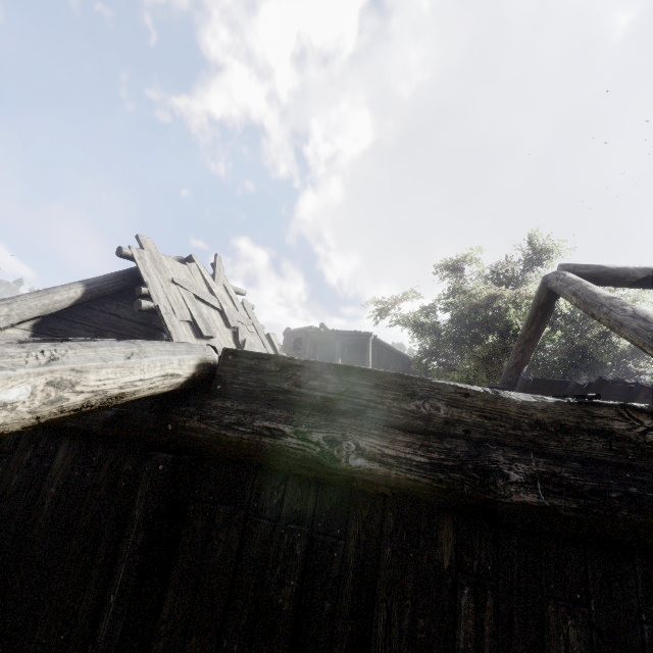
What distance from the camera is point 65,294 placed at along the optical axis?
19.6ft

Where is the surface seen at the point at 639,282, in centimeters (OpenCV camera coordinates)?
(620, -88, 648)

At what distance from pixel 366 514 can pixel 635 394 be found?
943cm

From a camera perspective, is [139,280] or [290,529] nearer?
[290,529]

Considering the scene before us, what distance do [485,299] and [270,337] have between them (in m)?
7.13

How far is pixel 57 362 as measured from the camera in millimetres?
1582

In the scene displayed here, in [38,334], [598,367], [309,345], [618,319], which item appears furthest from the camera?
[309,345]

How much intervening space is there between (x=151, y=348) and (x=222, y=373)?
60 centimetres

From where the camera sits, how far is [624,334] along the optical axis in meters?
4.20

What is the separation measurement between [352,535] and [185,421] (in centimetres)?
145

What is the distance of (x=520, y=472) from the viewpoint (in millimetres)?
2018

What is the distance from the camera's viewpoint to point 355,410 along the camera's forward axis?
241 centimetres

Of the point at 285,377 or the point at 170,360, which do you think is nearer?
the point at 170,360

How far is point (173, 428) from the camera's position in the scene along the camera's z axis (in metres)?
2.49

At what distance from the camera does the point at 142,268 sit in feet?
22.5

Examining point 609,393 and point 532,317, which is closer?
point 532,317

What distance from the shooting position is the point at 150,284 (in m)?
6.76

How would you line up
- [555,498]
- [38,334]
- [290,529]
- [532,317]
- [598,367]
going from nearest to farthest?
[555,498] < [290,529] < [38,334] < [532,317] < [598,367]

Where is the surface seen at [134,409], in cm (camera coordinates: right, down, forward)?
(-155, 67, 263)

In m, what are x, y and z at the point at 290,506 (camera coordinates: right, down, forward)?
(-0.26, 1.28, 2.32)

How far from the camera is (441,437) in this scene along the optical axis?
224 centimetres

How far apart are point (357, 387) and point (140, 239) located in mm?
7196

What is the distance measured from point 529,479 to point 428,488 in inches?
23.7
